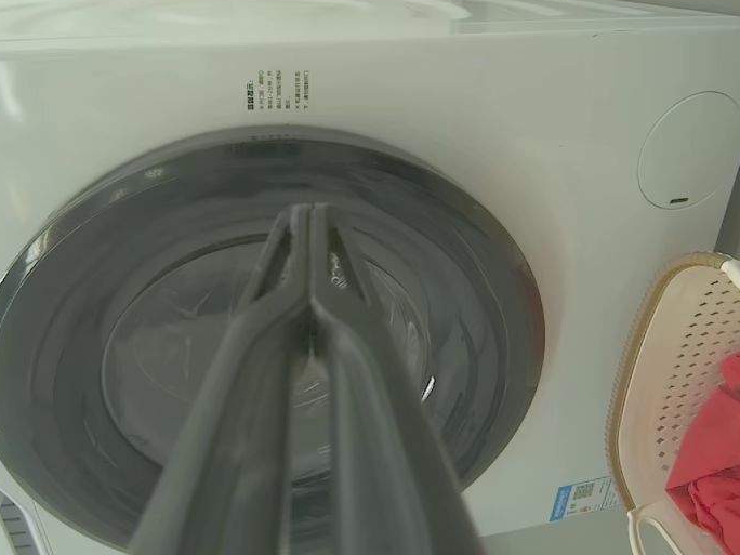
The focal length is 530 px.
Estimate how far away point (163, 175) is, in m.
0.386
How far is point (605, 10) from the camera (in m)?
0.540
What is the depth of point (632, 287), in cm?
52.0
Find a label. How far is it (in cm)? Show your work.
Position in the image: (278, 88)
Opposite edges: (246, 90), (309, 90)
Apparent span = 309 - 246 = 63 px
True span ~ 4.8 cm
Distance from the camera = focal length * true span / apparent span = 530 * 4.8 / 63 = 40.4 cm
